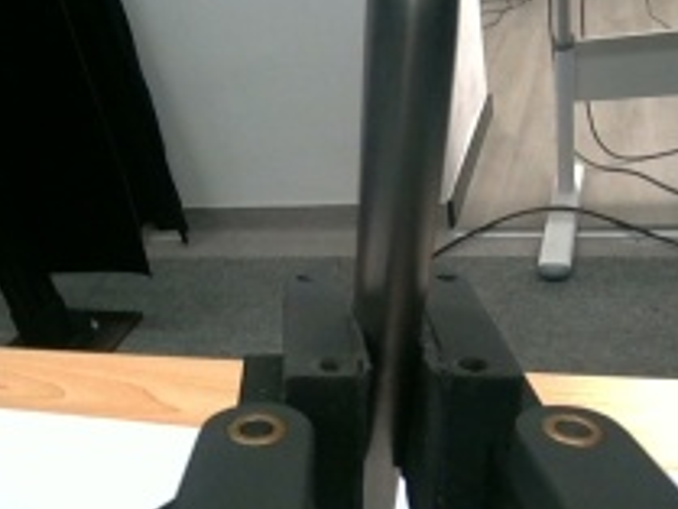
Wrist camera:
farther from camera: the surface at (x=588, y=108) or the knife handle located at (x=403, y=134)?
The surface at (x=588, y=108)
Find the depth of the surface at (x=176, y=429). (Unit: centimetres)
35.3 centimetres
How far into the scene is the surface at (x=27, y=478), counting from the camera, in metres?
0.341 metres
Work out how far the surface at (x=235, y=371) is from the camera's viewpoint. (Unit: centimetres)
41.8 centimetres
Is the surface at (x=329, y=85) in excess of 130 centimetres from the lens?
Yes
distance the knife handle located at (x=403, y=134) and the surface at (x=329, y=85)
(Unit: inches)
66.3 inches
